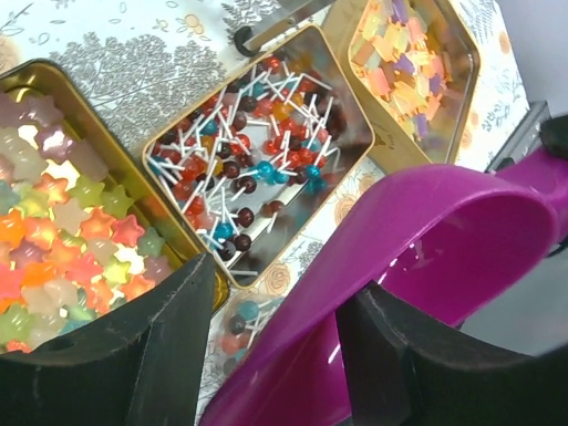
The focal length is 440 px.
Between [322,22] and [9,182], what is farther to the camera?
[322,22]

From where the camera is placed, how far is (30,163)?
0.795ft

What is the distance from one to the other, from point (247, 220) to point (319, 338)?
7.44 inches

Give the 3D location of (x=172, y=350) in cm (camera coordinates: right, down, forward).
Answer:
(-2.4, 2.9, 9.2)

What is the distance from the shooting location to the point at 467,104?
0.483 m

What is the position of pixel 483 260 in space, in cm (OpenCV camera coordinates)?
(6.9, 1.6, 15.0)

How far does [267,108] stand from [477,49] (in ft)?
0.969

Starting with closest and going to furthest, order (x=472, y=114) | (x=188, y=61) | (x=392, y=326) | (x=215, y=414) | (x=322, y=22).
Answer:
(x=392, y=326), (x=215, y=414), (x=188, y=61), (x=322, y=22), (x=472, y=114)

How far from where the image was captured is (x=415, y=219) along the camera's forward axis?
111 millimetres

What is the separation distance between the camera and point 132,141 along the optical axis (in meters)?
0.292

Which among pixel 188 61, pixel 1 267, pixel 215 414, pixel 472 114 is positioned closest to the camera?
pixel 215 414

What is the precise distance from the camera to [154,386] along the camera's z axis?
3.13 inches

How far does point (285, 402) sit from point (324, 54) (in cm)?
28.2

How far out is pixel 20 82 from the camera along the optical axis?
0.780 feet

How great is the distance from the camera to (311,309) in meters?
0.111

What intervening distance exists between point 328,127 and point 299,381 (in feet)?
0.913

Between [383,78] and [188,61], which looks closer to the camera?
[188,61]

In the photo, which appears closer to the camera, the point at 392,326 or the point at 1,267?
the point at 392,326

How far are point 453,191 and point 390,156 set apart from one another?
0.331m

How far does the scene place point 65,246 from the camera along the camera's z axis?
0.823ft

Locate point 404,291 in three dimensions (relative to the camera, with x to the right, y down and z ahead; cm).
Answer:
(4.4, 2.9, 16.0)

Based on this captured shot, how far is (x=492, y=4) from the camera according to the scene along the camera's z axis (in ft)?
2.159

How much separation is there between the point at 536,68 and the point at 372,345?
2.664ft
